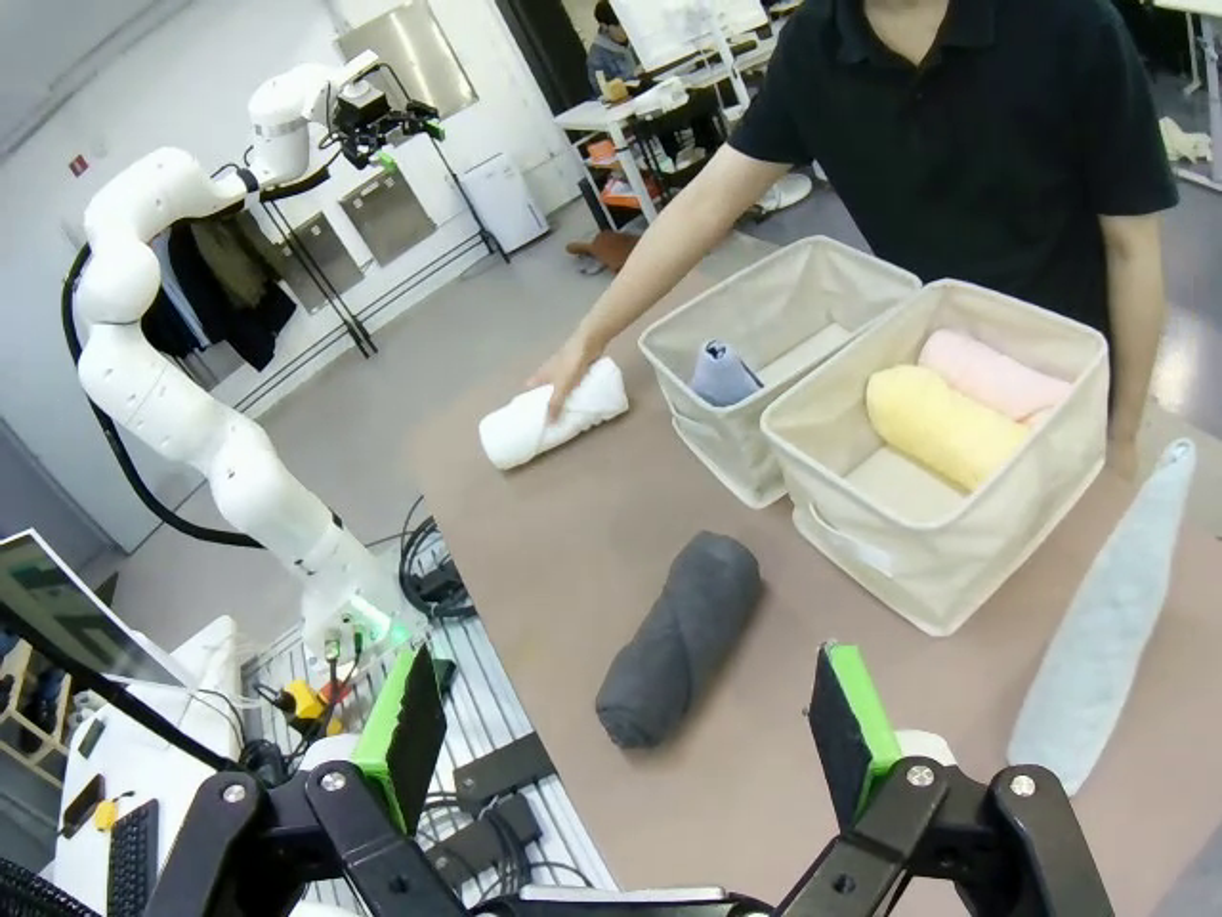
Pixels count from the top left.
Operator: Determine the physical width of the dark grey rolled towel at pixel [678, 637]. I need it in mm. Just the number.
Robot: 81
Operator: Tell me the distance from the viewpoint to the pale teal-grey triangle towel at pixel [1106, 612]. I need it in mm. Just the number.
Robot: 376
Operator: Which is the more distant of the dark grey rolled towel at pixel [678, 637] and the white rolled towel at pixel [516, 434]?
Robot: white rolled towel
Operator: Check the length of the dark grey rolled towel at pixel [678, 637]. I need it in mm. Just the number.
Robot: 212
